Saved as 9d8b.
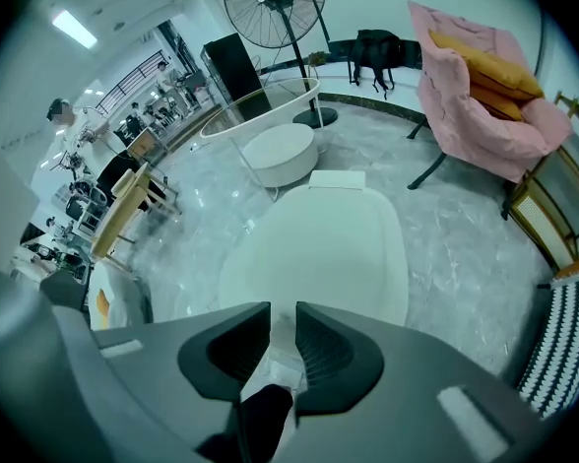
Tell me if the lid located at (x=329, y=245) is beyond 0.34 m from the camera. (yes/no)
no

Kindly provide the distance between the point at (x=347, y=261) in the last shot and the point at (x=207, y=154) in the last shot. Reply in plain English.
I'd say 1.991 m.

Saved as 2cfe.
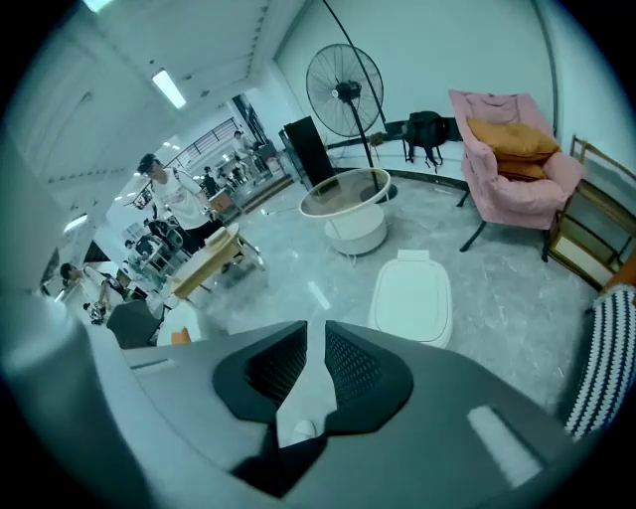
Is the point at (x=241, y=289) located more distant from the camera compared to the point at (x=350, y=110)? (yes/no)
yes

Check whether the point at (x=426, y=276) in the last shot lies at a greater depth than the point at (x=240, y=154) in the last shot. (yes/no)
no

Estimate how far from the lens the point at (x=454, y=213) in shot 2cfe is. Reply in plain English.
About 0.918 m from the camera.

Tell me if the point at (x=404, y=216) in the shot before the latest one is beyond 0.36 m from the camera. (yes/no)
yes

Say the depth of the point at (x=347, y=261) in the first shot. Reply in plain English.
It's 0.165 m away.

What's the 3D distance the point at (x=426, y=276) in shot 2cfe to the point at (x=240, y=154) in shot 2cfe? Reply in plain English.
I get 4.830 m.

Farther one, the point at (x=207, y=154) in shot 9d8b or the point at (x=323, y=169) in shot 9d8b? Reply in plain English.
The point at (x=207, y=154) in shot 9d8b sits farther back.

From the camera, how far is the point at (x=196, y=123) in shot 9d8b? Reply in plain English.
2.453 m from the camera.

